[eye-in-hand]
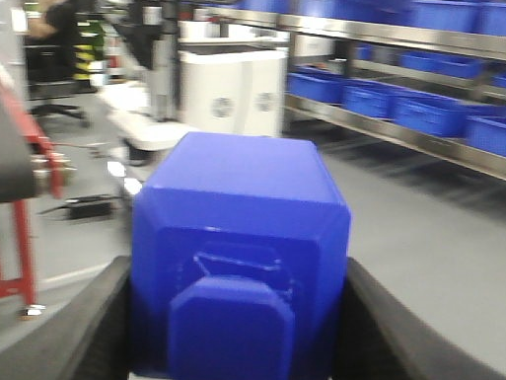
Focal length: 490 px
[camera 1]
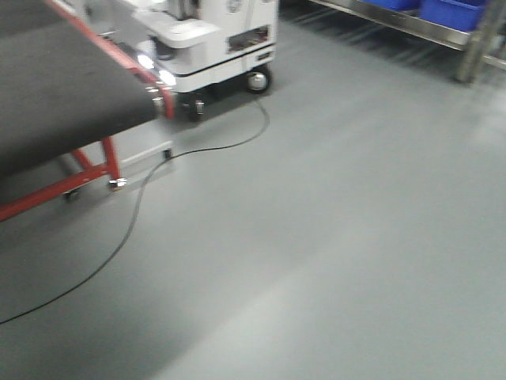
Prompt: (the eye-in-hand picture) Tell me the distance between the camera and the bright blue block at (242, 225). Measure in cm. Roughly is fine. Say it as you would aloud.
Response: ten centimetres

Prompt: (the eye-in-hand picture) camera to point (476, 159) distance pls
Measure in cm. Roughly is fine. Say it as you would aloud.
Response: two hundred fifty-six centimetres

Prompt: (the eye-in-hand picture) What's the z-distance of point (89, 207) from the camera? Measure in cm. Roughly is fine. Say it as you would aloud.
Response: two hundred forty-eight centimetres

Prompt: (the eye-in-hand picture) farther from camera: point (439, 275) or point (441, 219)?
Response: point (441, 219)

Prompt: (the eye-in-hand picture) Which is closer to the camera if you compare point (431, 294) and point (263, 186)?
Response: point (263, 186)

